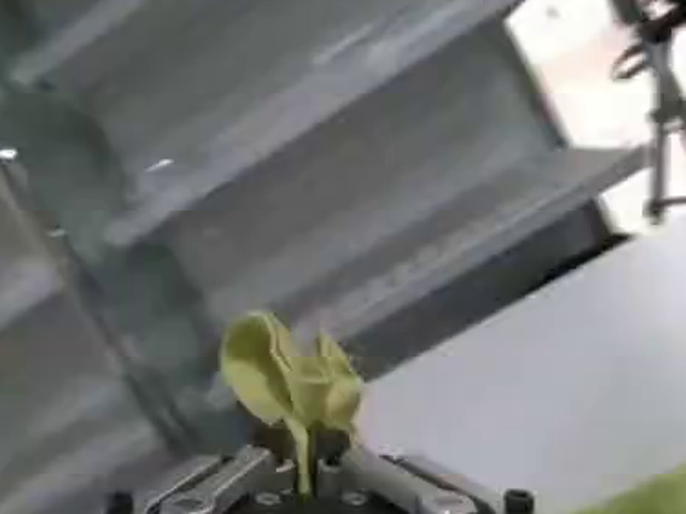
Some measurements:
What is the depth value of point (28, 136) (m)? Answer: 1.230 m
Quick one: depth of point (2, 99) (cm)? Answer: 119.8 cm
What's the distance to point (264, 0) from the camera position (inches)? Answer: 53.4 in
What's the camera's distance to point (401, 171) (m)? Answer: 1.405 m
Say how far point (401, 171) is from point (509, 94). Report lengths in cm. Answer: 28.0 cm
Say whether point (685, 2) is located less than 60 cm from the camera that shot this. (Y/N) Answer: N
